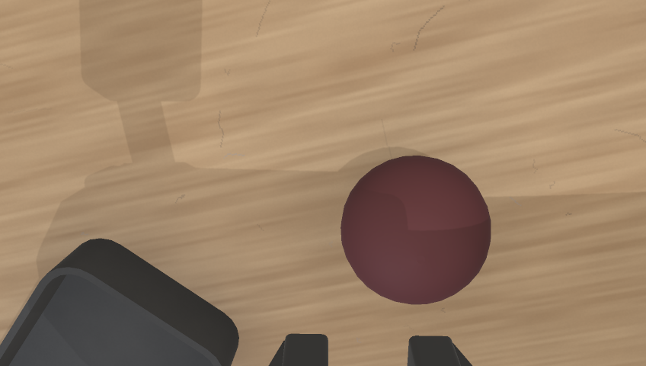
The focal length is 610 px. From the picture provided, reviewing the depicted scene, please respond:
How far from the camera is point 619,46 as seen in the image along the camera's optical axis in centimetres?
23.7

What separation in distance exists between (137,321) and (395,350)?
121 millimetres

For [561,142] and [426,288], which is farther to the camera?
[561,142]

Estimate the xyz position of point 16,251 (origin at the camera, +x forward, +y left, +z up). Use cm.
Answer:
(28.1, 14.1, -3.1)

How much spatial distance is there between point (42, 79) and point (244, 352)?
151mm

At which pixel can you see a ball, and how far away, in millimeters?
(416, 229), 207 millimeters

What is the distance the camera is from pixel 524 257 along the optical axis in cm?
26.5

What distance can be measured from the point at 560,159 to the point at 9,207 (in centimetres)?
24.1

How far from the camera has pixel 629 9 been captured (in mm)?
233

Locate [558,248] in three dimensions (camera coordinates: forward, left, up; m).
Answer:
(0.263, -0.101, -0.028)

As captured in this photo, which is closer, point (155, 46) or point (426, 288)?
point (426, 288)

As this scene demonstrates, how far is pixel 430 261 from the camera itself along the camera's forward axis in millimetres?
208

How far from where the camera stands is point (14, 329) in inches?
10.12

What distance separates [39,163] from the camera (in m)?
0.268

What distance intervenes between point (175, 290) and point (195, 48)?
0.107 m

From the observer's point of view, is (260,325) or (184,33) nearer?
(184,33)

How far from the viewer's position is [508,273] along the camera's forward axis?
268 millimetres

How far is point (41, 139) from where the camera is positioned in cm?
26.5
